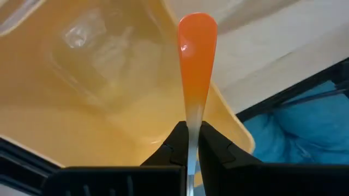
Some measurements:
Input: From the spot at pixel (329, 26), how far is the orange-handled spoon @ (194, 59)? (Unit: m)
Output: 0.216m
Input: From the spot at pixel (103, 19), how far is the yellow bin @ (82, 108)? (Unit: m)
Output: 0.096m
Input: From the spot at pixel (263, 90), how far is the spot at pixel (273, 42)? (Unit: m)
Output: 0.065m
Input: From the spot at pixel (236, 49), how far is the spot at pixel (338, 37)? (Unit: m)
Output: 0.126m
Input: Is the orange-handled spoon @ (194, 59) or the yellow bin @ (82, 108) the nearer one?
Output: the orange-handled spoon
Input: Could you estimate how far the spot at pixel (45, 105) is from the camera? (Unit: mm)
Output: 154mm
